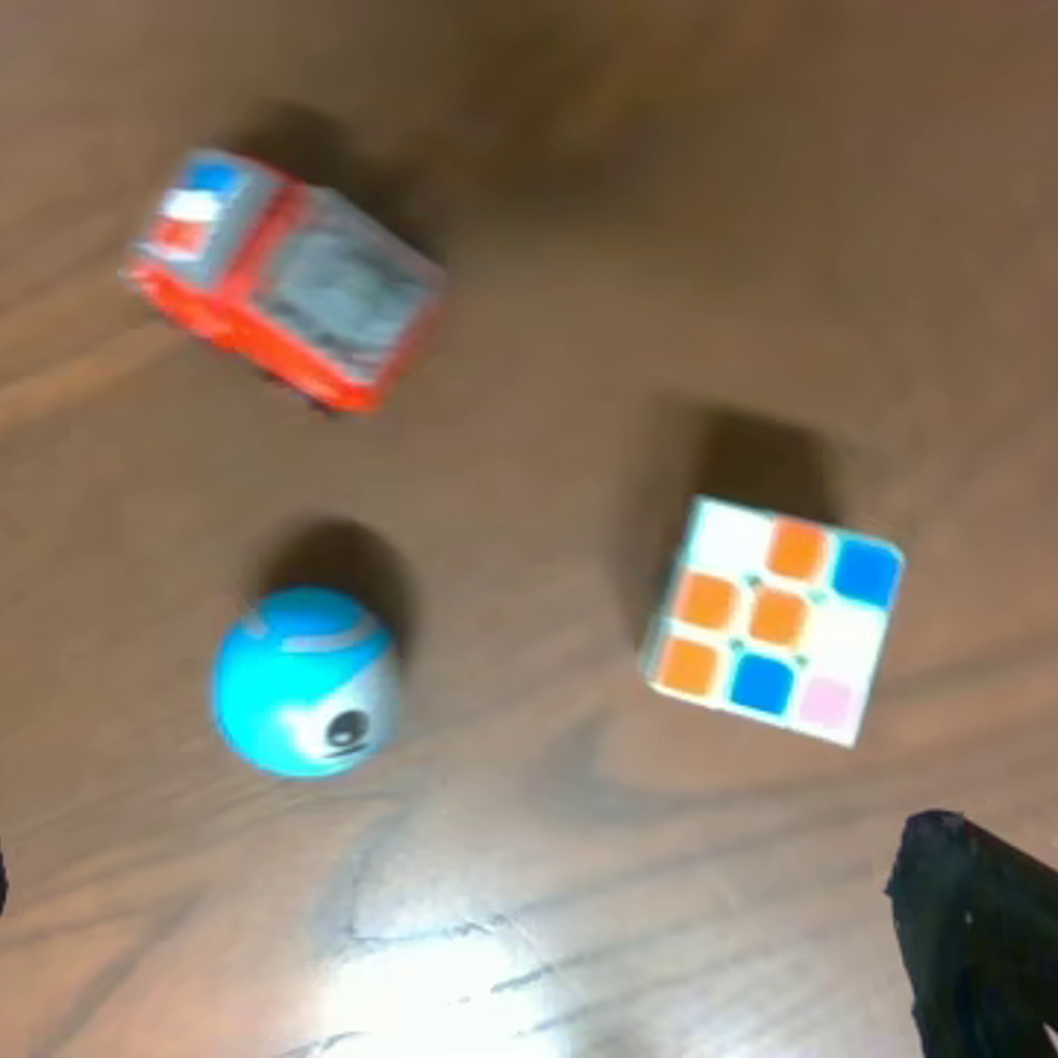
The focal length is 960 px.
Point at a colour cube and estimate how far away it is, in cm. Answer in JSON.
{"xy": [771, 627], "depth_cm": 26.2}
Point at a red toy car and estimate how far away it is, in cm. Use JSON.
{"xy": [265, 263], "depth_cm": 27.0}
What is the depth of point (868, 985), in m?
0.308
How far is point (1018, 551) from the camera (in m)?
0.308
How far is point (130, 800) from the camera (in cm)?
34.5
